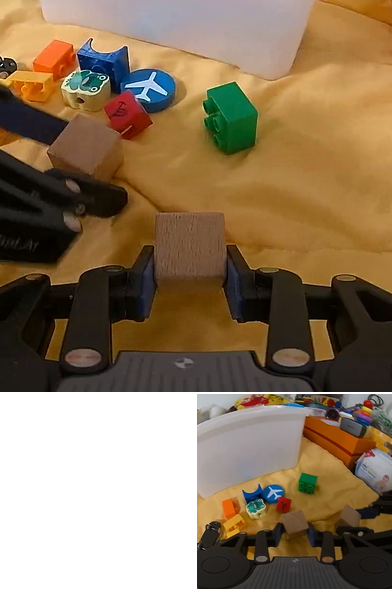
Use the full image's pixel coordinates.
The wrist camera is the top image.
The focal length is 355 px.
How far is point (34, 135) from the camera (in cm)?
17.4
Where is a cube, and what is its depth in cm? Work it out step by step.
Position in the image: (86, 147)
Edge pixels: (58, 137), (122, 155)
Apparent size = sqrt((122 - 58)^2 + (155 - 137)^2) = 66 px
True size: about 3.5 cm
Distance from the camera = focal length * true size / apparent size = 355 * 3.5 / 66 = 18.8 cm
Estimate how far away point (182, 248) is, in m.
0.124
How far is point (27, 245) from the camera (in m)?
0.101
